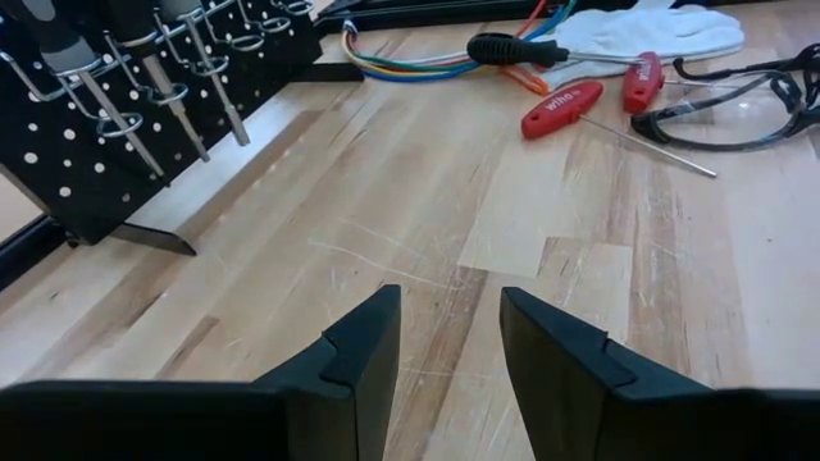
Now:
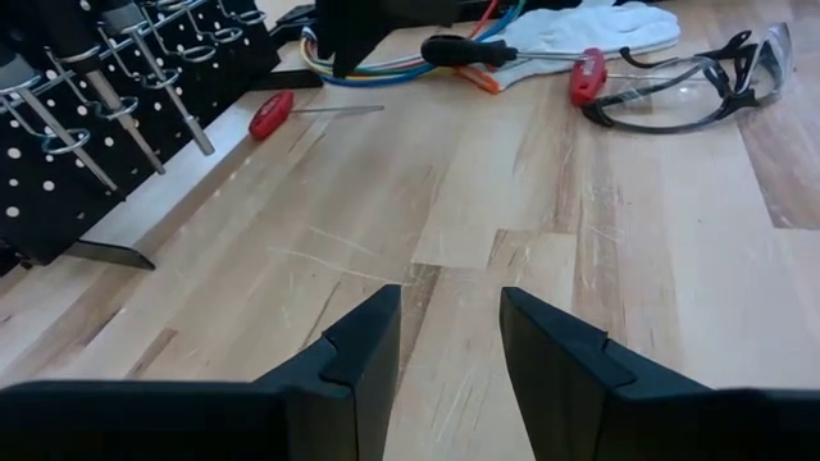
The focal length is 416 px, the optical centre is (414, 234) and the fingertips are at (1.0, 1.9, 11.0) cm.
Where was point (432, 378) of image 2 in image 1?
[480, 386]
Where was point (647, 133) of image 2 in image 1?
[707, 150]
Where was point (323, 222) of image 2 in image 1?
[366, 218]
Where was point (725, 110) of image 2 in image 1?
[795, 127]
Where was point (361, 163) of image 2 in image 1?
[405, 160]
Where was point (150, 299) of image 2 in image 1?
[191, 285]
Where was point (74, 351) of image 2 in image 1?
[118, 332]
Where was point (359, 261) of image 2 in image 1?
[403, 261]
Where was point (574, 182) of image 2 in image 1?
[629, 193]
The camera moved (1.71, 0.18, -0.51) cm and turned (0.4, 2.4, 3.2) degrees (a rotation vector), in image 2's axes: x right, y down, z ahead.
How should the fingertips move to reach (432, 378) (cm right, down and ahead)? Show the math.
Same point in image 1: (480, 386)
Lens distortion: small
Corrected for the turn = (480, 386) rotated by (-0.4, -2.4, -3.2) degrees = (471, 385)
Disparity in x = 471 - 432 = 39 px
Pixels from centre = 471 - 414 = 57 px
Depth = (focal length × move right - pixels from centre × move ahead) / disparity = (416 × 1.71 - 57 × (-0.51)) / 39 = (711.36 - (-29.07)) / 39 = 740.43 / 39 = 19.0 cm
Right of the camera = (x - centre x) × depth / focal length = (432 - 414) × 19.0 / 416 = 0.8 cm
Down from the camera = (y - centre y) × depth / focal length = (378 - 234) × 19.0 / 416 = 6.6 cm
Offset = (right, down, depth) - fingertips = (0.8, 6.6, 19.0) - (1.0, 1.9, 11.0) = (-0.2, 4.7, 8.0) cm
Between the fingers? no
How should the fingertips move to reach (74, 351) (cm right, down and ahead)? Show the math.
Same point in image 1: (118, 332)
Lens distortion: small
Corrected for the turn = (118, 332) rotated by (-0.4, -2.4, -3.2) degrees = (97, 356)
Disparity in x = 97 - 74 = 23 px
Pixels from centre = 97 - 414 = -317 px
Depth = (focal length × move right - pixels from centre × move ahead) / disparity = (416 × 1.71 - (-317) × (-0.51)) / 23 = (711.36 - 161.67) / 23 = 549.69 / 23 = 23.9 cm
Right of the camera ≈ -19.8 cm
Down from the camera ≈ 6.8 cm
Offset = (right, down, depth) - fingertips = (-19.8, 6.8, 23.9) - (1.0, 1.9, 11.0) = (-20.8, 4.9, 12.9) cm
Between the fingers? no
